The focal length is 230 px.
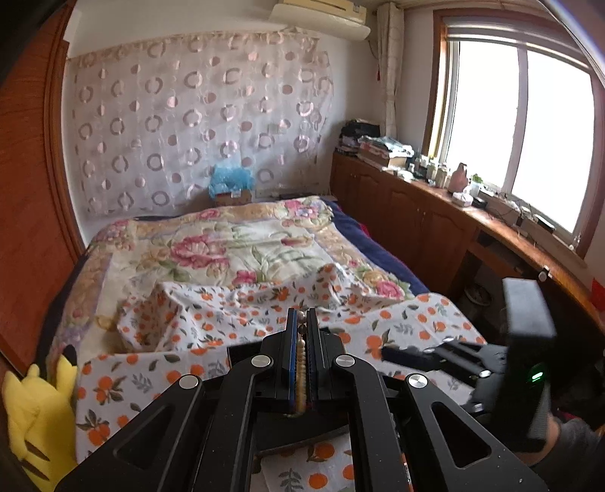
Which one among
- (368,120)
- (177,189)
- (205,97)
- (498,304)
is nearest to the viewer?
(498,304)

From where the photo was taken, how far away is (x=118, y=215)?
1.52 meters

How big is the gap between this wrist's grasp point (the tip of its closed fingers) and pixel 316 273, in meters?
0.62

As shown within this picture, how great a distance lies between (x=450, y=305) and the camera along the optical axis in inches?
15.87

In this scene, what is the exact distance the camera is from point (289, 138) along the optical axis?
1.83 meters

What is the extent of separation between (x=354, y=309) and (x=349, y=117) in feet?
6.50

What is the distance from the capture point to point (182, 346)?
0.45 metres

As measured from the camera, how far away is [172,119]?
1.35m

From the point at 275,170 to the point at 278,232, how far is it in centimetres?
103.3

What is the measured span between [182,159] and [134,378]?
5.935ft

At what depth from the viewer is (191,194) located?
1.76 metres

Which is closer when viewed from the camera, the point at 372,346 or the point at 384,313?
the point at 372,346

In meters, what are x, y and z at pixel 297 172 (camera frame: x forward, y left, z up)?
(2.027, 0.044, 0.776)

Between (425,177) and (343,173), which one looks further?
(343,173)

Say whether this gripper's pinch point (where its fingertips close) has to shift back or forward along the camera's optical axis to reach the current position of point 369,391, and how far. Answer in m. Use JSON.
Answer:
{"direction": "back", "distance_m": 0.069}

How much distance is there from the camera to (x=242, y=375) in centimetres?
7.0

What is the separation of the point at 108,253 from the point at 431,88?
242.5 centimetres

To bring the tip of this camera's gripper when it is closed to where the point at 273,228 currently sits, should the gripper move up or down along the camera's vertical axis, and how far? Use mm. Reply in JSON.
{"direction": "up", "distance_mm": 187}

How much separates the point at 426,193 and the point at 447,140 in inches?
29.34

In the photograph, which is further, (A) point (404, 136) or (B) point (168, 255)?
(A) point (404, 136)

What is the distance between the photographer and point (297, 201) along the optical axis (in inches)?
56.24

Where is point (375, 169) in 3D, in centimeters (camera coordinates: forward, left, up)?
(164.9, -56.4, 68.2)

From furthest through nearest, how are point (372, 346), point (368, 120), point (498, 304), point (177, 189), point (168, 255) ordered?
point (368, 120)
point (177, 189)
point (498, 304)
point (168, 255)
point (372, 346)

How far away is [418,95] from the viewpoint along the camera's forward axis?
143.2 cm

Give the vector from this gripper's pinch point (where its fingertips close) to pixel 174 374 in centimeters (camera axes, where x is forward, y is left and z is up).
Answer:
(11.9, 17.2, -12.1)

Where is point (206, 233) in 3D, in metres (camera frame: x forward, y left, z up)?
(1.098, 0.482, 0.122)

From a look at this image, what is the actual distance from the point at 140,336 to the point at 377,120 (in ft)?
7.66
